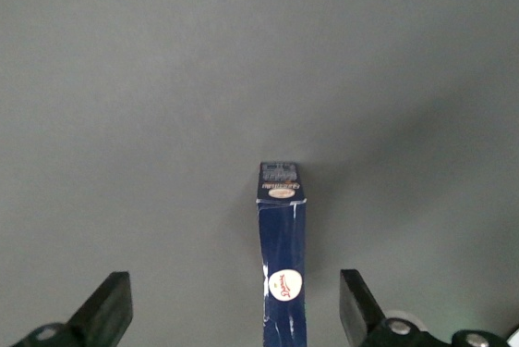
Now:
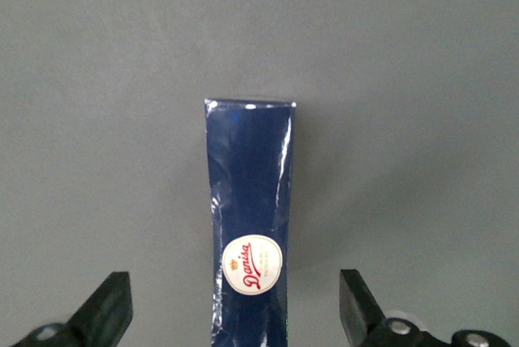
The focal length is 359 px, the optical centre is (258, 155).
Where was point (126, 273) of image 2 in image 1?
on the gripper
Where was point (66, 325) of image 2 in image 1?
on the gripper
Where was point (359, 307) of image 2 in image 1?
on the gripper
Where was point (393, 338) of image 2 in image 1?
on the gripper
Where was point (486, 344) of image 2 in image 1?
on the gripper
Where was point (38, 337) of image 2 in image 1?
on the gripper
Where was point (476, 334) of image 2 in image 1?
on the gripper
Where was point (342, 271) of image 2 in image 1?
on the gripper
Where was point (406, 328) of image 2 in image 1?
on the gripper
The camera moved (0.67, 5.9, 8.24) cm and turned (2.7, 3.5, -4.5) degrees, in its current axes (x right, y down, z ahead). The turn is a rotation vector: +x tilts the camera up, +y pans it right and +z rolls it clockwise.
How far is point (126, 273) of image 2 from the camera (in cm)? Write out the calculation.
Match in image 1: it moves with the camera, so can't triangulate
Estimated depth ≈ 14.6 cm
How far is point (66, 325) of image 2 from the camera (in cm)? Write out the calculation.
Match in image 1: it moves with the camera, so can't triangulate
Estimated depth ≈ 11.0 cm
